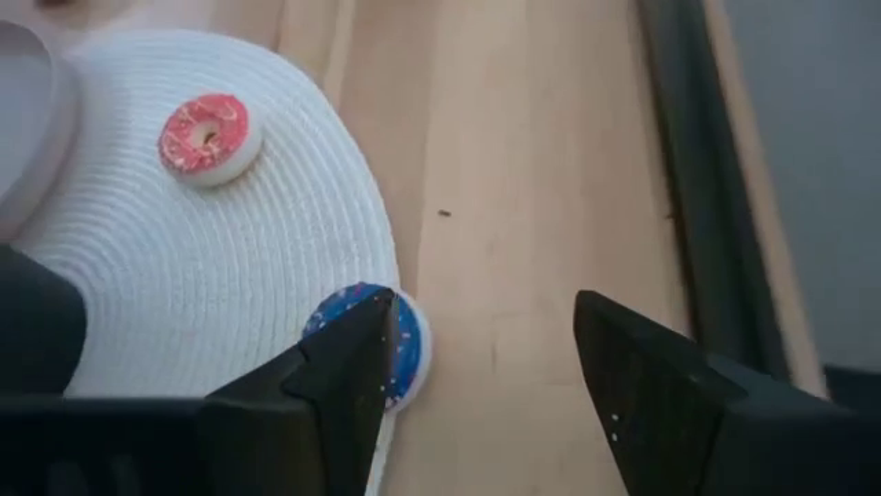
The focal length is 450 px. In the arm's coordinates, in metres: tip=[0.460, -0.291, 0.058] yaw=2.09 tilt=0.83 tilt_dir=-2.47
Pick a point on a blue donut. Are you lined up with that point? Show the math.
Blue donut: at (408, 350)
Spot straight below the gripper: (494, 371)
Error right in the image ≈ -0.028 m
Error up in the image ≈ 0.003 m
Image right, in the arm's axes = (cos(yaw), sin(yaw)) = (cos(2.09), sin(2.09)) = (-0.496, 0.868)
Image up, in the arm's axes = (-sin(yaw), cos(yaw)) = (-0.868, -0.496)
Move = error right × image right + error up × image up = -0.028 × (-0.496, 0.868) + 0.003 × (-0.868, -0.496) = (0.011, -0.026) m
Goal = tip + move = (0.460, -0.291) + (0.011, -0.026) = (0.471, -0.317) m
Distance to move = √(0.011² + (-0.026)²) = 0.028 m
Lined up (within 0.02 m)? 0.028 ≥ 0.02, so no
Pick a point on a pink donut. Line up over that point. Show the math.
Pink donut: at (208, 135)
Spot straight below the gripper: (494, 371)
Error right in the image ≈ -0.125 m
Error up in the image ≈ 0.104 m
Image right, in the arm's axes = (cos(yaw), sin(yaw)) = (cos(2.09), sin(2.09)) = (-0.496, 0.868)
Image up, in the arm's axes = (-sin(yaw), cos(yaw)) = (-0.868, -0.496)
Move = error right × image right + error up × image up = -0.125 × (-0.496, 0.868) + 0.104 × (-0.868, -0.496) = (-0.028, -0.160) m
Goal = tip + move = (0.460, -0.291) + (-0.028, -0.160) = (0.432, -0.451) m
Distance to move = √((-0.028)² + (-0.160)²) = 0.162 m
Lined up before moving (within 0.02 m)? 0.162 ≥ 0.02, so no
